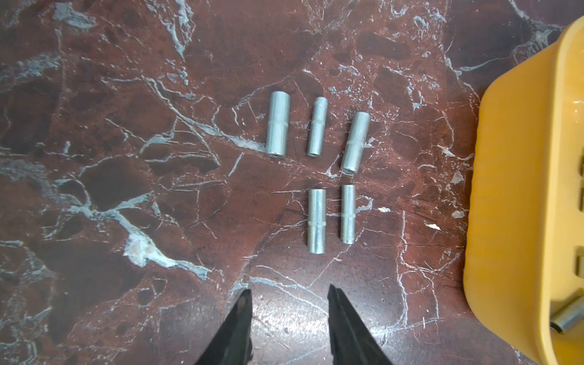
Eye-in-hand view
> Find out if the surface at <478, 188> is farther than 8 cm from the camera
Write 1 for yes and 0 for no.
1
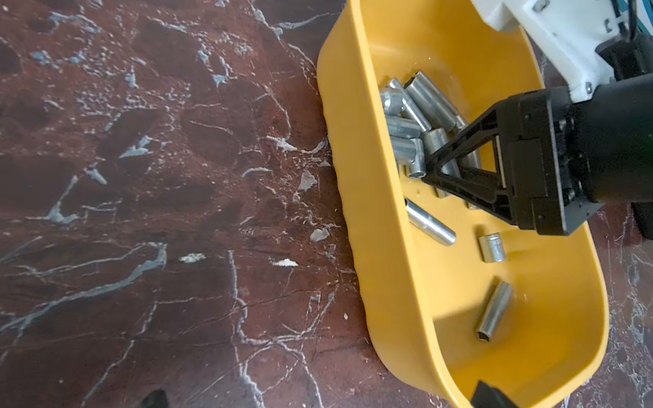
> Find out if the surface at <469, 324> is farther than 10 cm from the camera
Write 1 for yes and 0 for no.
1
